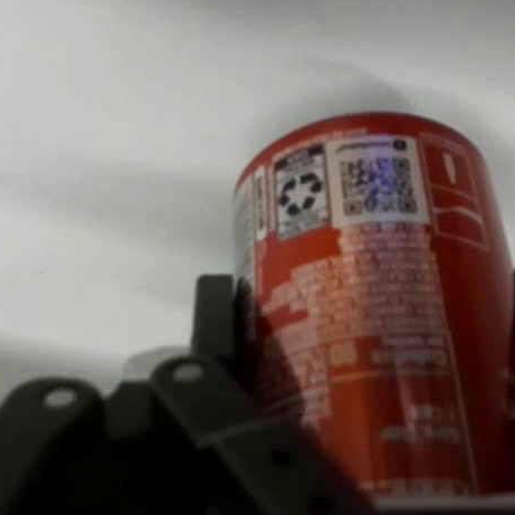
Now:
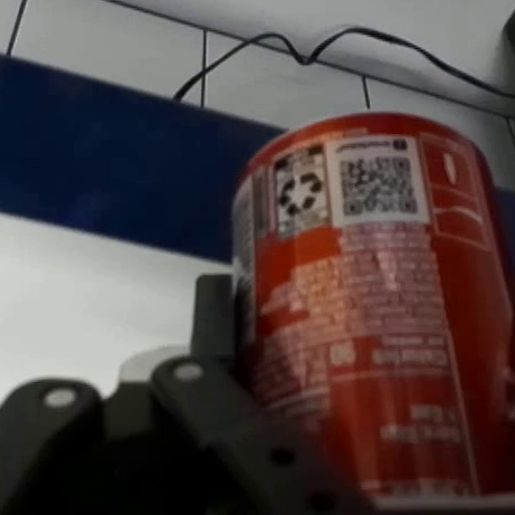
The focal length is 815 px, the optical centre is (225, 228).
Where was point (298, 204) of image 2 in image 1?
moved
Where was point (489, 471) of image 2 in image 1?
on the gripper
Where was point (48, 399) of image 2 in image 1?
on the gripper
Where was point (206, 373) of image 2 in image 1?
on the gripper
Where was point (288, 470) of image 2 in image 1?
on the gripper
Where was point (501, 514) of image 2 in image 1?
on the gripper
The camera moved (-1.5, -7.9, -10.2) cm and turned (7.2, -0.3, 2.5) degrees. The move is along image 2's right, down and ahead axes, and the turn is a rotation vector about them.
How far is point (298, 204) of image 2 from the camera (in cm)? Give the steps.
Match in image 1: it moved, so can't triangulate
Depth ≈ 15.5 cm
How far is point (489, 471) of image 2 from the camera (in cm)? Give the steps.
Match in image 1: it moves with the camera, so can't triangulate
Depth ≈ 12.4 cm
